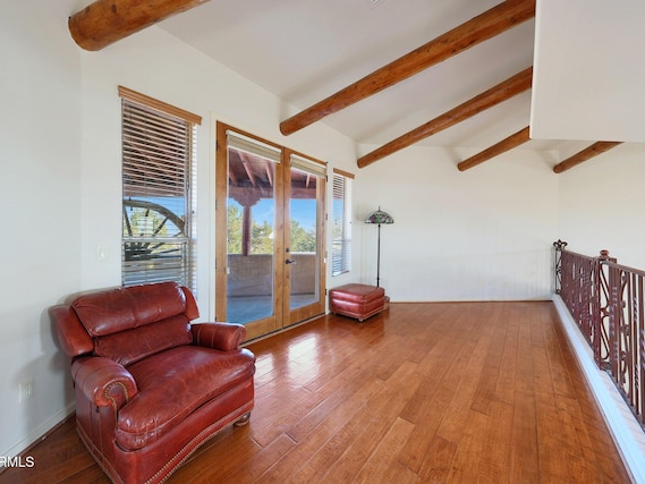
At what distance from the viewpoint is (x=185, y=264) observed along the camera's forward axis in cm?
259

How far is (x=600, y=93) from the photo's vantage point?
8.35 ft

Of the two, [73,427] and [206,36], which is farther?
[206,36]

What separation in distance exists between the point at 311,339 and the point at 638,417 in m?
2.66

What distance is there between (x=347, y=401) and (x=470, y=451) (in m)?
0.83

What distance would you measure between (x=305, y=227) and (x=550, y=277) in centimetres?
502

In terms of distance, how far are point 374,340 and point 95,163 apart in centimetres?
322

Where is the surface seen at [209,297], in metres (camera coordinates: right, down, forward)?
(-1.14, 0.55, 2.78)

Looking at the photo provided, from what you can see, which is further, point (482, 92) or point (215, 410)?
point (482, 92)

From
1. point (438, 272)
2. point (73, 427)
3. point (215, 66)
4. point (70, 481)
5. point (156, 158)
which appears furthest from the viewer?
point (438, 272)

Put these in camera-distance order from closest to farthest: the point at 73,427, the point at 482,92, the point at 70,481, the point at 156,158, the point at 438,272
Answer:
the point at 70,481, the point at 73,427, the point at 156,158, the point at 482,92, the point at 438,272

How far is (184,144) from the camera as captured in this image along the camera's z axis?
254 centimetres

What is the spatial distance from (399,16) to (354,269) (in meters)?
3.82

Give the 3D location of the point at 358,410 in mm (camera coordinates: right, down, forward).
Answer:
(257, 1217, 2038)

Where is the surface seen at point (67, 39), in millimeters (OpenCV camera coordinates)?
(-1692, -1344, 1815)

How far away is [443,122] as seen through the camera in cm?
405

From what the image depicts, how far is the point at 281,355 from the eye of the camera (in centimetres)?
295

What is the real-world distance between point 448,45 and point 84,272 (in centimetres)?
346

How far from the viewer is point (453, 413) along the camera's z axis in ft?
6.72

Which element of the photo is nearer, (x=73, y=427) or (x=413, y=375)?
(x=73, y=427)

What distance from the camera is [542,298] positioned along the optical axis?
5652 mm

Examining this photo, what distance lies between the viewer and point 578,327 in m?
3.47

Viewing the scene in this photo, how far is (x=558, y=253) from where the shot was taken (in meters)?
5.53
